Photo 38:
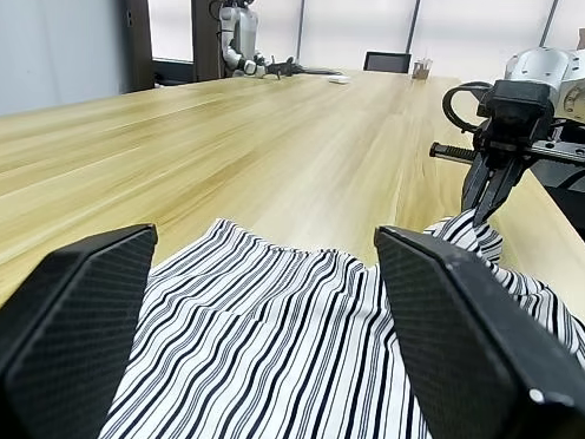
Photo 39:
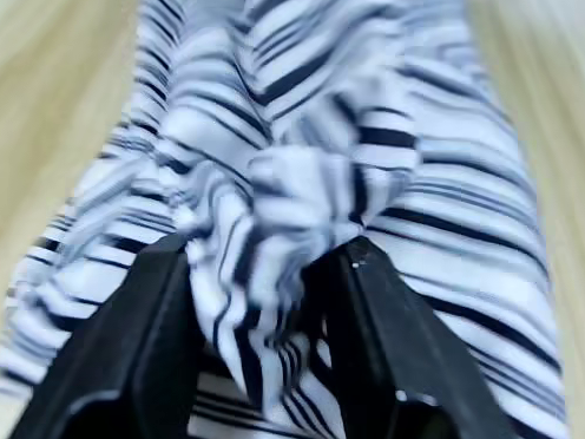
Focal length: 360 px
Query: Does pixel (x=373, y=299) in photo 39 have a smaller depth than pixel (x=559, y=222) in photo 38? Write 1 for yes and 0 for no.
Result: 1
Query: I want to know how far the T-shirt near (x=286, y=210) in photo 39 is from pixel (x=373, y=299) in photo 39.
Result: 2.3 centimeters.
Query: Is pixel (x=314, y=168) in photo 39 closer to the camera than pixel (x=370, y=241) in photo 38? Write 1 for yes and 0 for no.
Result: 1
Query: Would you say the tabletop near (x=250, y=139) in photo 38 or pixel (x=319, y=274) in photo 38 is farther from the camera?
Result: The tabletop near (x=250, y=139) in photo 38.
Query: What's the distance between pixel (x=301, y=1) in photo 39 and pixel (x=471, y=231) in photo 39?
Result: 8.2 centimeters.
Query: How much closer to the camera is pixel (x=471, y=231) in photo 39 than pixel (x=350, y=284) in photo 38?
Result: 24.1 centimeters.
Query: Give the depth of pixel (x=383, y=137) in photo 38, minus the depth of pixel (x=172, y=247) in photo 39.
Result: 86.8 centimeters.
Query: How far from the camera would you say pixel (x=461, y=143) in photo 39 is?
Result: 11.2 centimeters.
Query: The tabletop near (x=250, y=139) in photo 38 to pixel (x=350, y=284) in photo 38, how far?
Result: 55.3 centimeters.
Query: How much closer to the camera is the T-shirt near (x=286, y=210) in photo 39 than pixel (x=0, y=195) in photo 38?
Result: 39.6 centimeters.
